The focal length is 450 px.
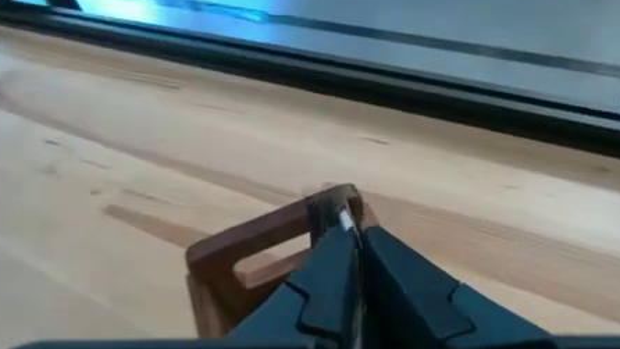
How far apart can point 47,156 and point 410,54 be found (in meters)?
1.694

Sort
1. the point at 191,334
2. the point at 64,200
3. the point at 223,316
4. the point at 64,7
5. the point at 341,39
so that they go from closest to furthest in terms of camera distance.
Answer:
the point at 223,316 < the point at 191,334 < the point at 64,200 < the point at 64,7 < the point at 341,39

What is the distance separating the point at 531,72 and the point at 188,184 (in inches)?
66.32

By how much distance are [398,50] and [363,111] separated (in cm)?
166.7

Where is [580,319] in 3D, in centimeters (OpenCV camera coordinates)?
(11.7, 6.2, 19.2)

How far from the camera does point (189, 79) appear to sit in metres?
0.358

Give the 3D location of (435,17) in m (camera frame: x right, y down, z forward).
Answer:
(0.560, -0.699, 1.984)

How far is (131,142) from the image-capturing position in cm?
31.7

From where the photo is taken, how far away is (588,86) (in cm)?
156.4

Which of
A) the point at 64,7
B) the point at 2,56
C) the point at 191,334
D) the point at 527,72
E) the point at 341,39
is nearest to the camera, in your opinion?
the point at 191,334

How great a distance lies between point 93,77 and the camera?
38.1cm

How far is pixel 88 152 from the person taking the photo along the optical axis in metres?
0.317

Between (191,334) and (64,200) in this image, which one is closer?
(191,334)

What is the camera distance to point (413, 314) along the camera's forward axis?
6.9 centimetres

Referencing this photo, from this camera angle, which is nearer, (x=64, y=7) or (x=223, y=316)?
(x=223, y=316)

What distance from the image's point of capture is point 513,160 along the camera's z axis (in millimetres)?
255

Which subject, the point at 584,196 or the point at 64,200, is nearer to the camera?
the point at 584,196

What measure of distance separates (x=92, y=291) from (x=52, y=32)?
0.315 m

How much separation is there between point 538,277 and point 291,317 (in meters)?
0.183

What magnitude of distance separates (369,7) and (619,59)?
1.060 meters

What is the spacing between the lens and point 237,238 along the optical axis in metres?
0.166

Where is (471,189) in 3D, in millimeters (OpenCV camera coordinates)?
(89, 8, 246)

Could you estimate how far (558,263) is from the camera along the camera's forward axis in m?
0.210
